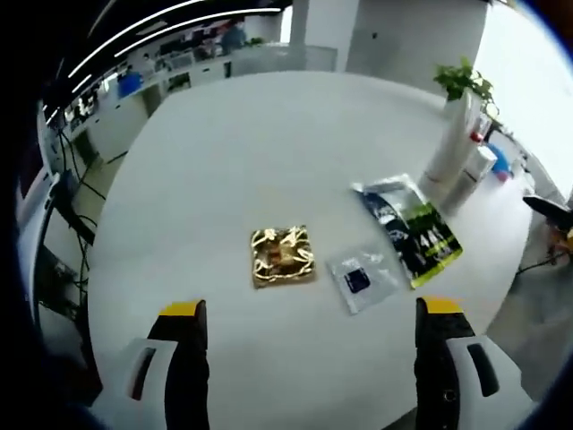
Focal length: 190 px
Can you estimate how wide the gold packet actually is? No need to be exact. Spell it out. Answer: six centimetres
Who's closer to the camera, the table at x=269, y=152 or the gold packet? Answer: the gold packet
Where along the depth axis is the dark-and-green pouch, counting from the camera? No need to be exact. Spell it out. Answer: twenty-two centimetres
